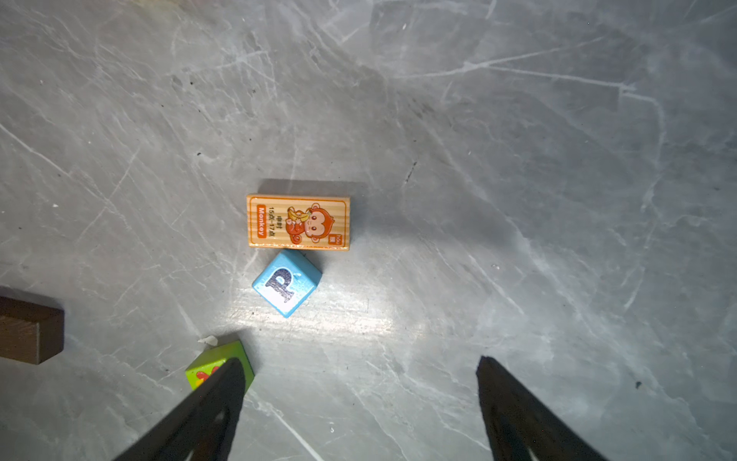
what is distance of the tan monkey-print block seen at <298, 222> to the camera
In cm, please. A rough figure will do. Just the number.
15
Where does the small white chip seen at <208, 340> sit laterally compared with the fingertips, in cm? A rough figure will do. Just the number. Count left as positive.
10
left or right to line up w/ the tan monkey-print block seen at <298, 222>?
left
Homework: given the wrist camera view, must the robot's hand move up or down to point directly at the tan monkey-print block seen at <298, 222>?
up
How much more must the gripper move forward for its fingers to be level with the small white chip seen at <208, 340>, in cm? A rough figure will do. Just the number.
6
